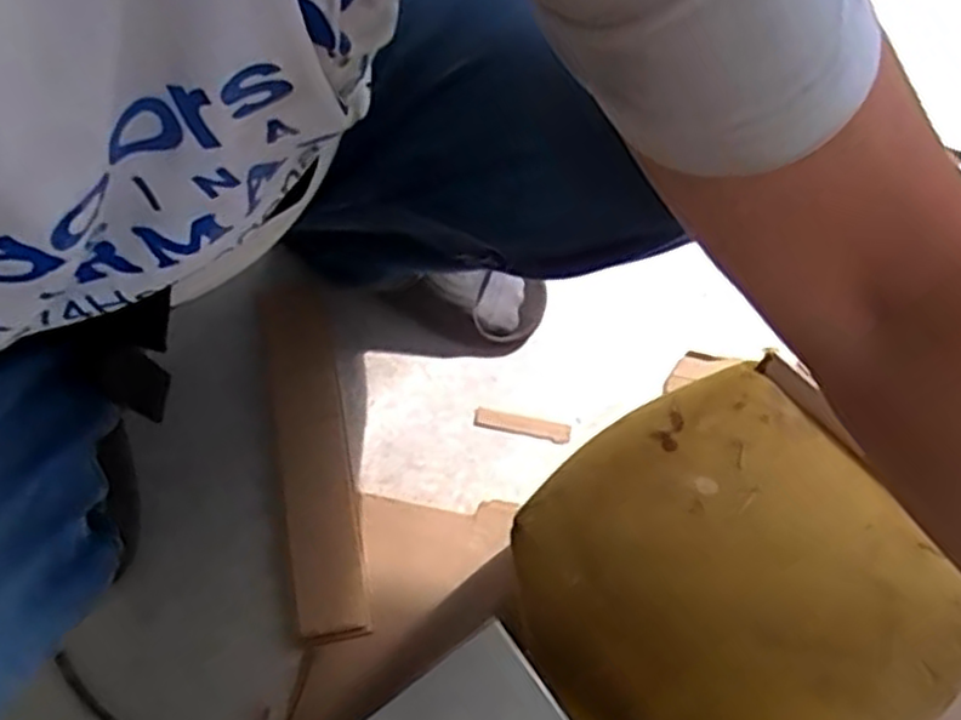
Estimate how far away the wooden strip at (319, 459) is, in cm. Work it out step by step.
Edge pixels: (292, 278), (337, 636)
Physical size ≈ 31.9 cm
Size in the image = sqrt((337 - 292)^2 + (636 - 278)^2) = 361 px
Focal length ≈ 870 px
Distance from the camera = focal length * physical size / size in the image = 870 * 31.9 / 361 = 76.9 cm
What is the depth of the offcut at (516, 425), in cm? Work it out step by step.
Edge pixels: (474, 415), (570, 436)
Physical size ≈ 8.8 cm
Size in the image = sqrt((570 - 474)^2 + (436 - 415)^2) = 98 px
Distance from the camera = focal length * physical size / size in the image = 870 * 8.8 / 98 = 78.1 cm
